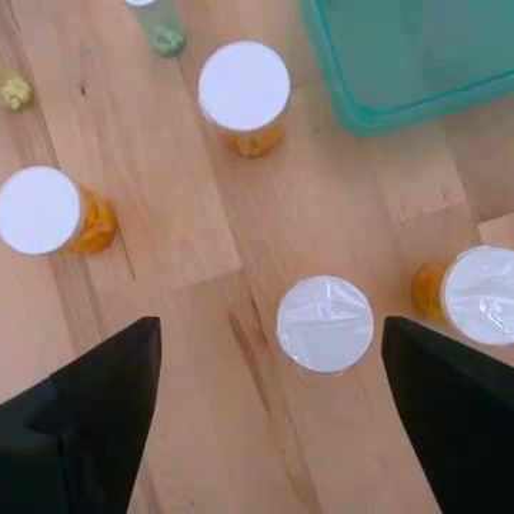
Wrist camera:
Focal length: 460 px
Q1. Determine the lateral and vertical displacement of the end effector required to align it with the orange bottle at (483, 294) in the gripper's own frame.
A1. right: 9.8 cm, then down: 3.1 cm

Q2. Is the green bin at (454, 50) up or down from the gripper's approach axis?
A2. up

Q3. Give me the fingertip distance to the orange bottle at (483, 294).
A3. 13.7 cm

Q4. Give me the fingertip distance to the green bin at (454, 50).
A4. 25.3 cm

